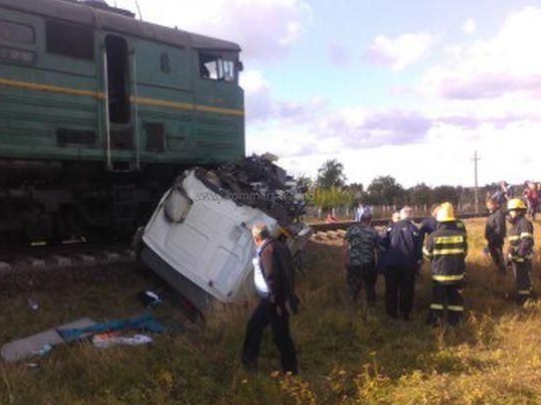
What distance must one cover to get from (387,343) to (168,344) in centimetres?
284

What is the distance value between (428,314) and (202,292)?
3.32 metres

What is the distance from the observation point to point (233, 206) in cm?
1001

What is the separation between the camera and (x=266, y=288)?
7211mm

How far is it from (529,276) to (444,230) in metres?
2.62

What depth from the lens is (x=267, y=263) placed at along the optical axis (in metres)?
7.19

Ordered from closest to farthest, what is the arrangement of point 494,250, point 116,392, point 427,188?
point 116,392 → point 494,250 → point 427,188

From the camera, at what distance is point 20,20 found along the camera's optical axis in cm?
1029

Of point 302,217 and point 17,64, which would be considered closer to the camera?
point 17,64

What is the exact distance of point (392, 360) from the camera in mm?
8135

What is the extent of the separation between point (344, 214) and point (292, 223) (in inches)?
1098

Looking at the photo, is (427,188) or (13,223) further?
(427,188)

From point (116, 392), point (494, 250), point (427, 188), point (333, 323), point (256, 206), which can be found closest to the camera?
point (116, 392)

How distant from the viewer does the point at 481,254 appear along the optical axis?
14.3 m

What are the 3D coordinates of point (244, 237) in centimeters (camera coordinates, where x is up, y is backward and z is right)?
(-46, -953, -34)

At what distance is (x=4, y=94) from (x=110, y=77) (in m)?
2.04

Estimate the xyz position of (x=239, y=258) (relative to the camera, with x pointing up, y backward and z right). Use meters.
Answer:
(-0.73, -9.42, -0.40)

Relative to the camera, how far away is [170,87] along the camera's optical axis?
41.4 feet

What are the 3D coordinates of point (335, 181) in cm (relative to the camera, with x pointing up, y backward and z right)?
(159, -5474, 487)

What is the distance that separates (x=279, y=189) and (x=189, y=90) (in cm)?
259

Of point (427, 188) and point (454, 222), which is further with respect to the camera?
point (427, 188)

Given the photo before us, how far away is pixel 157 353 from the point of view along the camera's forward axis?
7.33 m

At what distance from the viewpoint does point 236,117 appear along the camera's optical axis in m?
14.0
